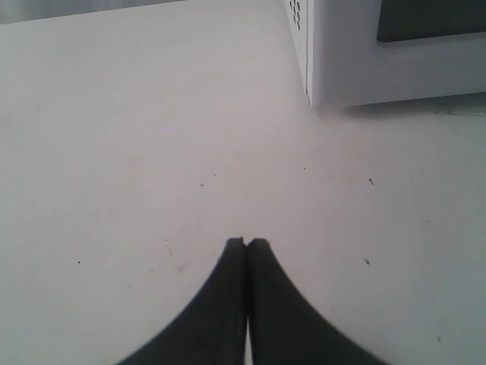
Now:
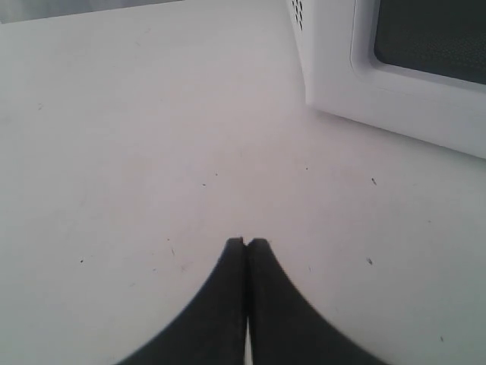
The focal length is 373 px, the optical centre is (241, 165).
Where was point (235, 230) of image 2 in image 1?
[233, 229]
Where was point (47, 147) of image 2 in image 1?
[46, 148]
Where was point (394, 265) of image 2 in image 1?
[392, 264]
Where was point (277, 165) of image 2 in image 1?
[275, 165]
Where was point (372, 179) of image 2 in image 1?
[370, 179]
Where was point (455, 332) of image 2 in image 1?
[453, 332]
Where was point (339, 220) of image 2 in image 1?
[337, 219]
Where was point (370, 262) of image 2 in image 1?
[368, 262]
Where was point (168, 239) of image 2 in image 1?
[166, 239]
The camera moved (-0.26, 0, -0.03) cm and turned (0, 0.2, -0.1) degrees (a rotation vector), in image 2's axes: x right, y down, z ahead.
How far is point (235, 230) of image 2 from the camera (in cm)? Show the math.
Same point in image 1: (233, 229)
Lens distortion: small
Without the rotation = (233, 229) rotated by (0, -0.2, 0.1) degrees = (232, 229)
Parallax in x = 232 - 235 = -3 px, too small to triangulate
Estimated depth: about 28.5 cm
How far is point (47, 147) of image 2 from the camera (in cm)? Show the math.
Same point in image 1: (46, 148)
Lens distortion: small
Without the rotation = (46, 148) rotated by (0, -0.2, 0.1) degrees = (44, 148)
Parallax in x = 44 - 47 = -3 px, too small to triangulate
Estimated depth: about 39.1 cm
